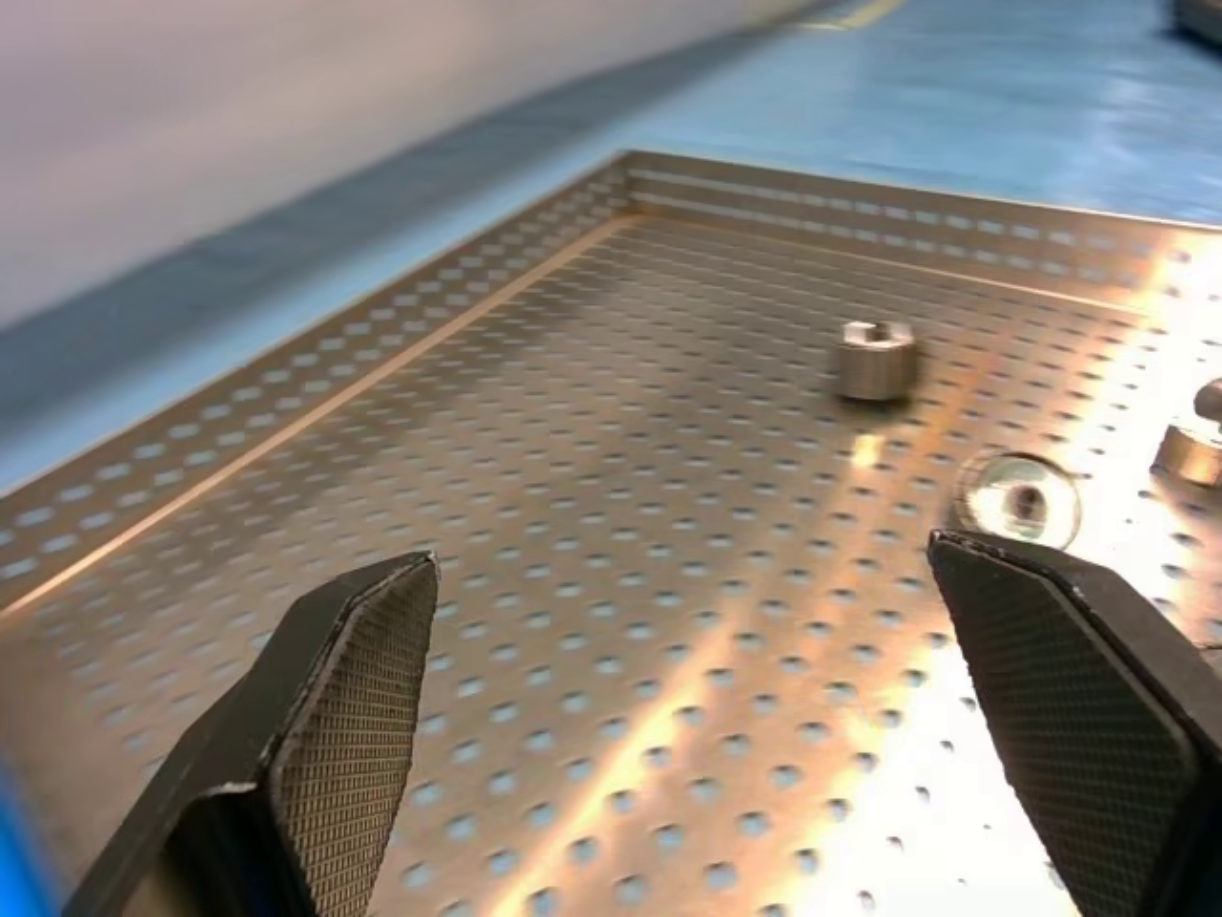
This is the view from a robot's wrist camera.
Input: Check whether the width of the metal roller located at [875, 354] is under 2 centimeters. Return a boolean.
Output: false
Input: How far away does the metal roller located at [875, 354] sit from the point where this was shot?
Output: 30.5 centimeters
